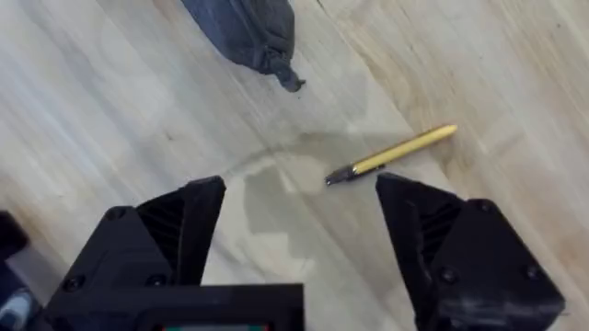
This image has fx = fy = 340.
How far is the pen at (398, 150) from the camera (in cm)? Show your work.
Physical size ≈ 14.6 cm
Opposite edges: (325, 182), (456, 127)
Size in pixels = √((456 − 325)² + (182 − 127)²) = 142 px
Distance = focal length × physical size ÷ size in pixels = 340 × 14.6 ÷ 142 = 35.0 cm
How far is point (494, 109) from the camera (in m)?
0.349
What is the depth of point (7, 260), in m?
0.379
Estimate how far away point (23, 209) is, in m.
0.372
